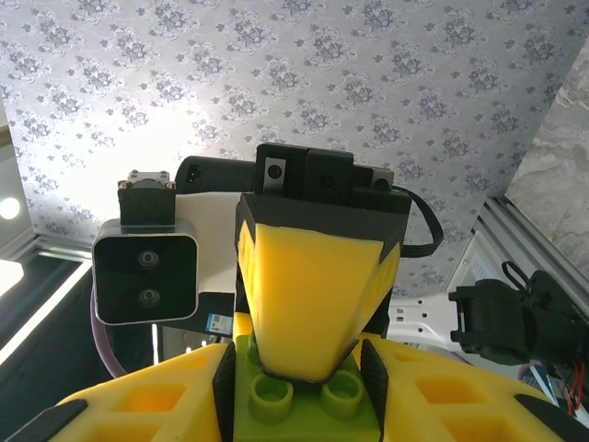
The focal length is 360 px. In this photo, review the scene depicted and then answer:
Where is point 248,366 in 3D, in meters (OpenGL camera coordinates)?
(-0.011, -0.035, -0.087)

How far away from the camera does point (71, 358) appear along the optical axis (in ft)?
10.267

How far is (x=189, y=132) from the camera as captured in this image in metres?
0.664

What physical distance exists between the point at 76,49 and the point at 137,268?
2.055 feet

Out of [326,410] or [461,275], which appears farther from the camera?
[461,275]

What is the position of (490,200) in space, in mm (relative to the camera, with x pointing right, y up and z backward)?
(369, 40, -678)

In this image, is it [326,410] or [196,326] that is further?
[196,326]

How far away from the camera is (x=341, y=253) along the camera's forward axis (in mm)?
91

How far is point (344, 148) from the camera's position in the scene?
2.163 ft

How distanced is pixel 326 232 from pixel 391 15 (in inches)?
22.55

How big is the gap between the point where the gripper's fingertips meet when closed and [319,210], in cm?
4.6

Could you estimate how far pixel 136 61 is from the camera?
0.607m

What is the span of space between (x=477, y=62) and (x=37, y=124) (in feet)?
2.600

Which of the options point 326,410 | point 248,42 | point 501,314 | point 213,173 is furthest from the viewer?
point 248,42

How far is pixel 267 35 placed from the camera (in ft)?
1.887

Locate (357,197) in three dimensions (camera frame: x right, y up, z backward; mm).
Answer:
(26, 10, -149)

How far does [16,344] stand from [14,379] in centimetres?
40.3

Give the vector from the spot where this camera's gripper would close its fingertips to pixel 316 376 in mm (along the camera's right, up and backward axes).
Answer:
(3, 1, 15)

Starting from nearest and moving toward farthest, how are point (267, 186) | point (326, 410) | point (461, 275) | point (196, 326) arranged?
point (326, 410)
point (267, 186)
point (461, 275)
point (196, 326)

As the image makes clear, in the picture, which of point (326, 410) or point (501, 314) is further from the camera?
point (501, 314)

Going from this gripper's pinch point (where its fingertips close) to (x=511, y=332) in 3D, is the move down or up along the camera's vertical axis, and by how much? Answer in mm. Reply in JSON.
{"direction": "down", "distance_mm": 88}

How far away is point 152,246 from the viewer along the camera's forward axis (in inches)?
5.97

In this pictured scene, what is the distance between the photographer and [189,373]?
0.239 feet

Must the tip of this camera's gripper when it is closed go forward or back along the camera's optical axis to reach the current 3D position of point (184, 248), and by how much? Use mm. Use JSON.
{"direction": "forward", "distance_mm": 63}

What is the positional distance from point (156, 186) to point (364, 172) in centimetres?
8.9

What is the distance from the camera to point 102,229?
15.0 centimetres
